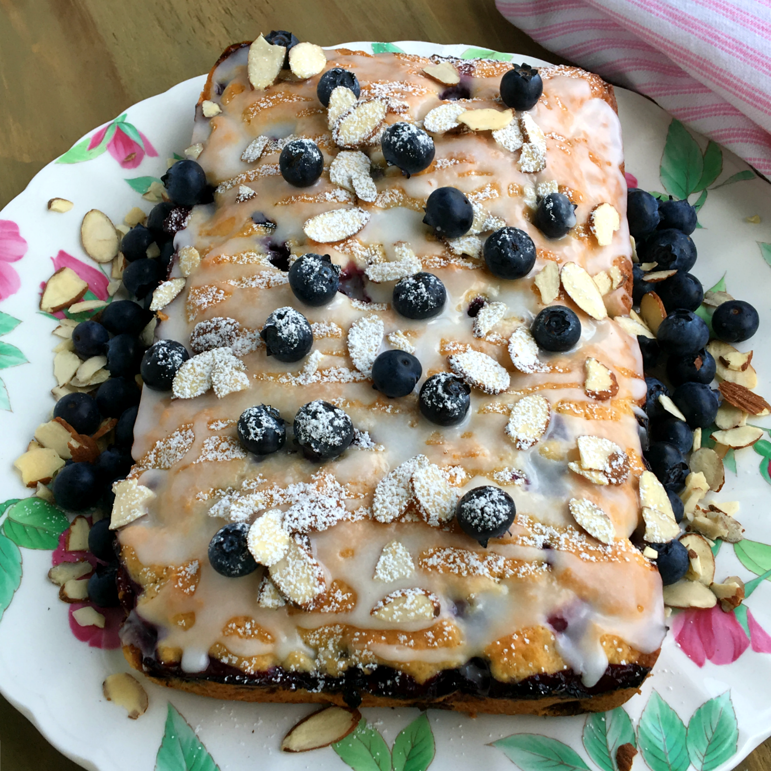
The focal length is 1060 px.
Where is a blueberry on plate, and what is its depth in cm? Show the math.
Position in the image: (486, 513)
Opposite edges: (458, 523), (513, 501)
Apparent size = √((513 − 458)² + (523 − 501)²) = 59 px
True size ≈ 1.8 cm
Distance from the camera = focal length × true size ÷ apparent size = 1060 × 1.8 ÷ 59 = 32.3 cm
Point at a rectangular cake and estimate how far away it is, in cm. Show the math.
Position in the image: (372, 457)
Opposite edges: (395, 55), (399, 702)
Apparent size = √((399 − 395)² + (702 − 55)²) = 647 px
True size ≈ 20.8 cm
Distance from the camera = focal length × true size ÷ apparent size = 1060 × 20.8 ÷ 647 = 34.1 cm
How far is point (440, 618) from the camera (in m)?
0.314
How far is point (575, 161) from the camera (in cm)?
39.5
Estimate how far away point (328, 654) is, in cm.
31.7
